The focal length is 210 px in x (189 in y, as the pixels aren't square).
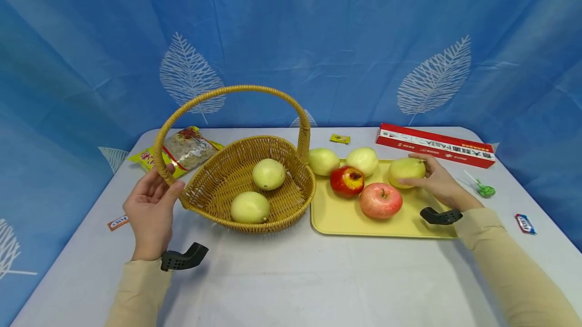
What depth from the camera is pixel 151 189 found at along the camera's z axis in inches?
13.12

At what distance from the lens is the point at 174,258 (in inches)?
12.17

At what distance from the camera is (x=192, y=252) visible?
324 millimetres

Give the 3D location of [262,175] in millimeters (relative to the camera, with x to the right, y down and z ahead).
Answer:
(-56, 27, 455)

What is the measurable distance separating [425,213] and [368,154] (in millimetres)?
172

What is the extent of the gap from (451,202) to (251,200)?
14.72 inches

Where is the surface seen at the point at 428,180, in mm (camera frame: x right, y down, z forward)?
(277, 38, 423)

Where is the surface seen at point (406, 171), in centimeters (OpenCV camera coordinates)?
(25.1, 1.8, 45.4)

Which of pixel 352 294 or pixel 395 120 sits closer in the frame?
pixel 352 294

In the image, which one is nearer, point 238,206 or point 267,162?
point 238,206

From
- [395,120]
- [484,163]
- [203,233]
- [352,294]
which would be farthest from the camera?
[395,120]

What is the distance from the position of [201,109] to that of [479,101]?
2.544 ft

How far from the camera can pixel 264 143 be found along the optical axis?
1.741ft

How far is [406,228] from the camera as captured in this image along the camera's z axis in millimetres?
438

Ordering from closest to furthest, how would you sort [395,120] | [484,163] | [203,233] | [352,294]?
[352,294]
[203,233]
[484,163]
[395,120]

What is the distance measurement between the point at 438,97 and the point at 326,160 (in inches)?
15.70

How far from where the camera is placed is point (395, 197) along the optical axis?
1.354ft

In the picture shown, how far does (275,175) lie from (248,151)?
0.436 ft

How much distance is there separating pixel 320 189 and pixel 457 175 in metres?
0.346

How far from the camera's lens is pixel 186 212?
1.559 feet

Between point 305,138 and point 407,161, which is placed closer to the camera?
point 305,138

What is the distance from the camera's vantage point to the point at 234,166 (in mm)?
535

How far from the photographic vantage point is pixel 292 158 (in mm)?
509
